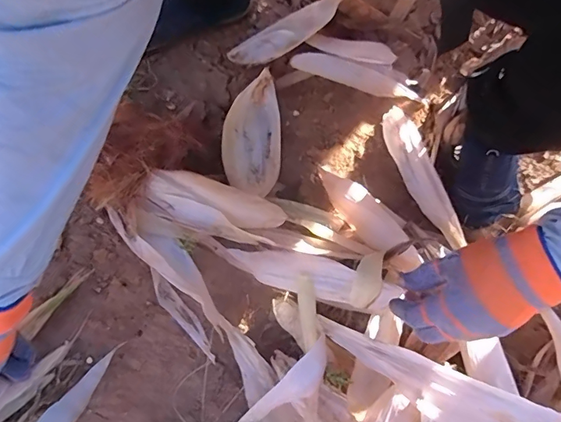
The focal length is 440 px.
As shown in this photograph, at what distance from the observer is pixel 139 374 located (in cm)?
49.2

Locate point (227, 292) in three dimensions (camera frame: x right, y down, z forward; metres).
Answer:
(-0.066, 0.101, 0.553)

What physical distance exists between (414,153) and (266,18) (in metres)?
0.322

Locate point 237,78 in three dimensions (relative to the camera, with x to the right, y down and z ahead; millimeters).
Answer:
(-64, -198, 663)

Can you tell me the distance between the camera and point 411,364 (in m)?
0.438

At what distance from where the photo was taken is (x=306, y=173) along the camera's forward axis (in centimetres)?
61.1

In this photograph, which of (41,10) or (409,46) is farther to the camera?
(409,46)

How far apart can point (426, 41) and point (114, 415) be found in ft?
2.162

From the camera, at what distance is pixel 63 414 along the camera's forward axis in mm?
461

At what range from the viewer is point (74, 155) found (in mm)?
319

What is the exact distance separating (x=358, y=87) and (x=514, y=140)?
0.246 metres

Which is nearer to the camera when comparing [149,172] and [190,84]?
[149,172]

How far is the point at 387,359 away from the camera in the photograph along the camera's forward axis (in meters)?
0.445

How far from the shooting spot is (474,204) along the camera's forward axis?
585mm

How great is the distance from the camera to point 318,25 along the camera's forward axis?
0.677m

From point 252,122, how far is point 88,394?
0.392 m

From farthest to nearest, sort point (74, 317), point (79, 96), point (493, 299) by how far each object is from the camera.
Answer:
point (74, 317)
point (493, 299)
point (79, 96)

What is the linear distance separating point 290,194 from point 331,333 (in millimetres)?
203

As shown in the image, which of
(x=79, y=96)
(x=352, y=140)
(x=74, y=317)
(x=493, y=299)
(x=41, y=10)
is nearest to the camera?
(x=41, y=10)

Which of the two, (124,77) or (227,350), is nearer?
(124,77)

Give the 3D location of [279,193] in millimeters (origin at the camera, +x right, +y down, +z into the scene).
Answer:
(-1, -24, 601)

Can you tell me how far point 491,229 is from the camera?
57.0 cm

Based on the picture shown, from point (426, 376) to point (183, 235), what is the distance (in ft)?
1.030
